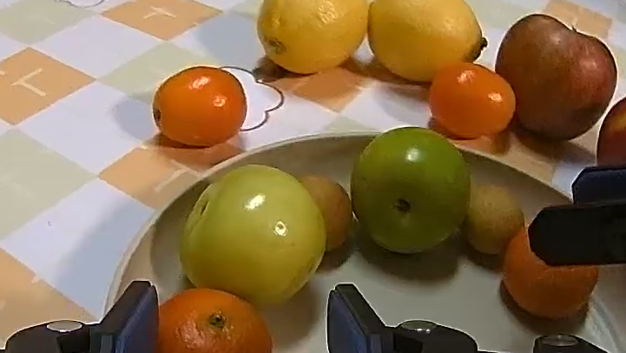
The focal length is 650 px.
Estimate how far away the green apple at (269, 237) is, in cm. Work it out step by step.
Physical size ≈ 4.4 cm
Edge pixels: (190, 213), (322, 253)
Size in the image = √((322 - 190)² + (253 - 213)²) = 138 px
Depth = focal length × physical size / size in the image = 650 × 4.4 / 138 = 20.7 cm
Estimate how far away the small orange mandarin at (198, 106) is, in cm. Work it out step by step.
Physical size ≈ 4.1 cm
Edge pixels: (153, 106), (246, 106)
Size in the image = 246 - 153 = 93 px
Depth = focal length × physical size / size in the image = 650 × 4.1 / 93 = 28.7 cm
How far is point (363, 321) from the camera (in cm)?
12.2
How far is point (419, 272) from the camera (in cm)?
23.7
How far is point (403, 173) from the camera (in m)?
0.22
